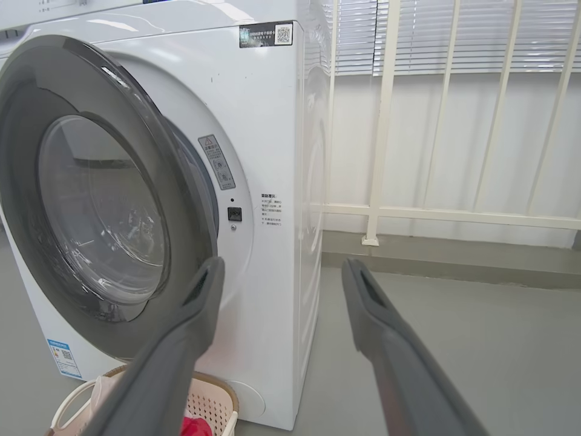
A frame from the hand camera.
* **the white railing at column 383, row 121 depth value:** 113 cm
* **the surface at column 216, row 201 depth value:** 48 cm
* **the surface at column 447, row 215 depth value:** 125 cm
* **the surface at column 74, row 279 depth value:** 54 cm
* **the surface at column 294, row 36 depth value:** 37 cm
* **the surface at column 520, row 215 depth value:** 121 cm
